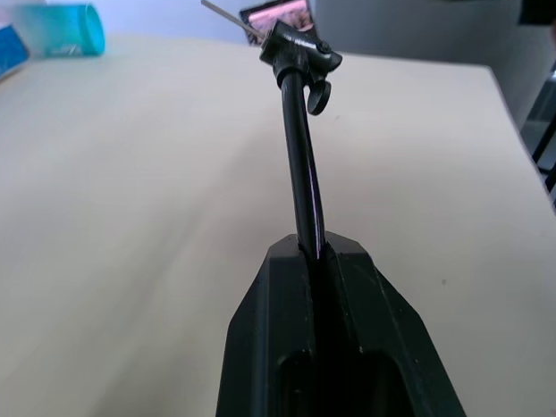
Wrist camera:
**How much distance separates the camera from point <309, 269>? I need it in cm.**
8.3

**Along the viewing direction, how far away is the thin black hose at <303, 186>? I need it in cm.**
8.8

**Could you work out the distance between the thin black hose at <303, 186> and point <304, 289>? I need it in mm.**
30

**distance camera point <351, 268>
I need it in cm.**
7.2

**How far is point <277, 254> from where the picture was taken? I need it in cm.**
7.9

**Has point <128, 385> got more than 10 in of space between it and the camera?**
no

